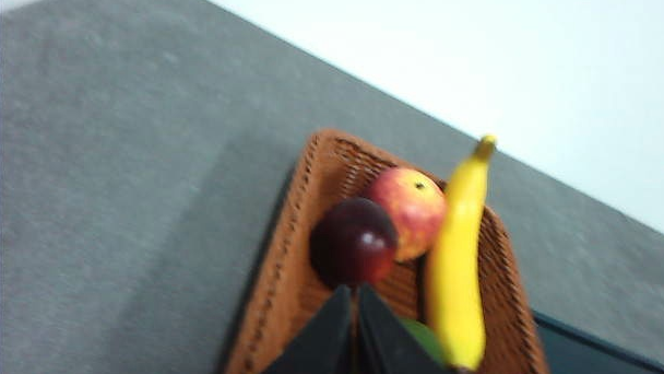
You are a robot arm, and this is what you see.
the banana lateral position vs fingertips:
2.8 inches right
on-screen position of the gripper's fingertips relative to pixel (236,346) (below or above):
above
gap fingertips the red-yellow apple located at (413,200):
10.3 inches
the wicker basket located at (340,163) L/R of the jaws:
left
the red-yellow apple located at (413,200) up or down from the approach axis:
down
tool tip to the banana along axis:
8.4 inches
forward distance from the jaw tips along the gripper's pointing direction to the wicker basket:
12.1 inches
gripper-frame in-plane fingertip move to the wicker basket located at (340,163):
0.5 inches left; 2.6 inches down
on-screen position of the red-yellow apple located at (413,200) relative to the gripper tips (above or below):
above
